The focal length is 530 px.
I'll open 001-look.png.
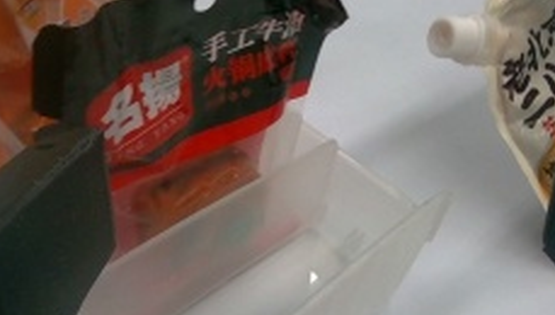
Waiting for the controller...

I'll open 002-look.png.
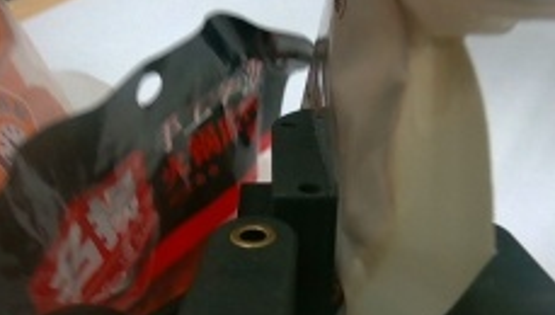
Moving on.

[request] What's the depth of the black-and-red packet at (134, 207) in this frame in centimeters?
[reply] From where the picture was taken, the black-and-red packet at (134, 207) is about 13.4 centimeters away.
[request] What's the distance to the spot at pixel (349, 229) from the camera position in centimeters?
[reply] The scene depth at the spot at pixel (349, 229) is 7.7 centimeters.
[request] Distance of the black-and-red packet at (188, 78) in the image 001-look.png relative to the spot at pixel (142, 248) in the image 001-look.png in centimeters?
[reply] Measured in 3D, the distance from the spot at pixel (142, 248) in the image 001-look.png to the black-and-red packet at (188, 78) in the image 001-look.png is 6.3 centimeters.
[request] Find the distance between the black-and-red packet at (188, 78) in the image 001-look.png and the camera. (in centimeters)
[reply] The estimated depth of the black-and-red packet at (188, 78) in the image 001-look.png from the camera is 17.3 centimeters.
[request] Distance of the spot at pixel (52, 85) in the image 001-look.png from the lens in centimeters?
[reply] The distance from the camera to the spot at pixel (52, 85) in the image 001-look.png is 13.3 centimeters.
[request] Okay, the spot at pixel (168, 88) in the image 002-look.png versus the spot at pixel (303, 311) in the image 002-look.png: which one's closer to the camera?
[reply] When the spot at pixel (168, 88) in the image 002-look.png and the spot at pixel (303, 311) in the image 002-look.png are compared by distance to the camera, the closer is the spot at pixel (303, 311) in the image 002-look.png.
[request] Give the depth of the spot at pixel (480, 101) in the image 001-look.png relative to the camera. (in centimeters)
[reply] The distance from the camera to the spot at pixel (480, 101) in the image 001-look.png is 37.9 centimeters.
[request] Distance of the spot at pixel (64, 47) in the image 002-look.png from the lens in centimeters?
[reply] The camera's distance to the spot at pixel (64, 47) in the image 002-look.png comes out to 39.0 centimeters.
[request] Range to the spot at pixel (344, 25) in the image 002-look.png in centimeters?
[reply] Judging by eye, the spot at pixel (344, 25) in the image 002-look.png is 7.8 centimeters from the camera.
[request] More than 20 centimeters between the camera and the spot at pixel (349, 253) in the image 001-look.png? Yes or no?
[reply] Yes.
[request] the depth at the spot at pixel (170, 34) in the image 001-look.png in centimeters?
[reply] The spot at pixel (170, 34) in the image 001-look.png is at a depth of 15.4 centimeters.
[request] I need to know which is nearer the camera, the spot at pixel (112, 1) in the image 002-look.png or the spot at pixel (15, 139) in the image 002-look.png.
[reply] Of the spot at pixel (112, 1) in the image 002-look.png and the spot at pixel (15, 139) in the image 002-look.png, the camera is closer to the spot at pixel (15, 139) in the image 002-look.png.
